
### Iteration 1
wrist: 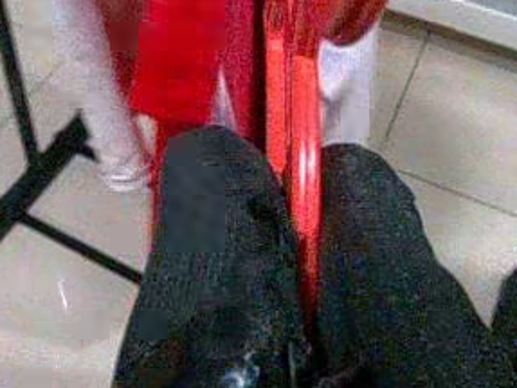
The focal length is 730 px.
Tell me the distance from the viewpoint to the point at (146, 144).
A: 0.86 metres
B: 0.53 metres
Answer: B
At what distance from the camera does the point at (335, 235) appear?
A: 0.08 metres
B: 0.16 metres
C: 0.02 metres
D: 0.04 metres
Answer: A

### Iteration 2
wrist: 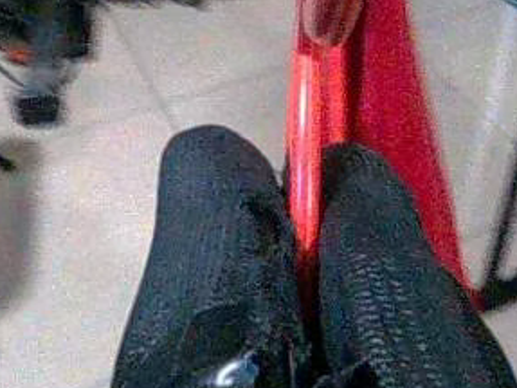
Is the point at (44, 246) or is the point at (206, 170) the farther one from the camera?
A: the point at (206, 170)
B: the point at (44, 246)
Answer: B

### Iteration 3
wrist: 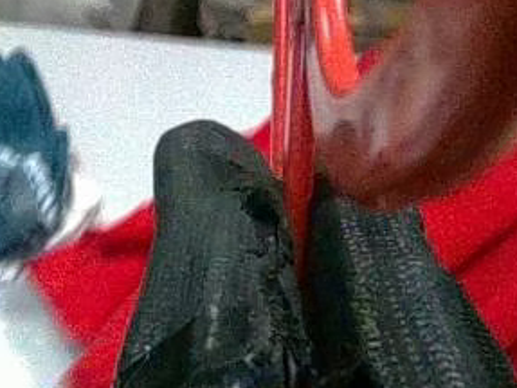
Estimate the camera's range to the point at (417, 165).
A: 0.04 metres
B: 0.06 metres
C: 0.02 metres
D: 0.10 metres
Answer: B
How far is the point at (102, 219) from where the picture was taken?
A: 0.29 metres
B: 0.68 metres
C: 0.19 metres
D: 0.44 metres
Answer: D
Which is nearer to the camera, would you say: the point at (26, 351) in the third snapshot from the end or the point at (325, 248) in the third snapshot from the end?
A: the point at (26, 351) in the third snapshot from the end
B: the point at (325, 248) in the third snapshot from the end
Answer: B
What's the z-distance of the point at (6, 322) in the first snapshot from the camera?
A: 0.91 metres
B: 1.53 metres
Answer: A
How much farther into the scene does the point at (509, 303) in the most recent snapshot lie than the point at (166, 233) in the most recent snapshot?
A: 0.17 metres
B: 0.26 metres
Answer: A
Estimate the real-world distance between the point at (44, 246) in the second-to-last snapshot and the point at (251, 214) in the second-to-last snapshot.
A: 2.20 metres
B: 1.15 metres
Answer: B
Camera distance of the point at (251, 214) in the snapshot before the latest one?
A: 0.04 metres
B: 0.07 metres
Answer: B
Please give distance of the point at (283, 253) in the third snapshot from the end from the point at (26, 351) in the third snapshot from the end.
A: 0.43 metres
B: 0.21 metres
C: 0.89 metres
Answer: C
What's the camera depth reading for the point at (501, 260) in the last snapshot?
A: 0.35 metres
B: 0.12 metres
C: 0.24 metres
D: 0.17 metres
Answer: C
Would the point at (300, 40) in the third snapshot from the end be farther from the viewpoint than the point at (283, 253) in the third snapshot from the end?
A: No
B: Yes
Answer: B
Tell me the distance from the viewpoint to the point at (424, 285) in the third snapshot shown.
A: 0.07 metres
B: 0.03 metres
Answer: A
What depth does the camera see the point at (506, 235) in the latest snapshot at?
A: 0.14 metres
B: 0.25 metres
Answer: B
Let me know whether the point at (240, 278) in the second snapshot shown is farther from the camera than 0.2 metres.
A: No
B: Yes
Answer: A
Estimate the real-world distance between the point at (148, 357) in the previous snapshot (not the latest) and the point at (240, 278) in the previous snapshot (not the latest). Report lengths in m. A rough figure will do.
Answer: 0.01 metres.
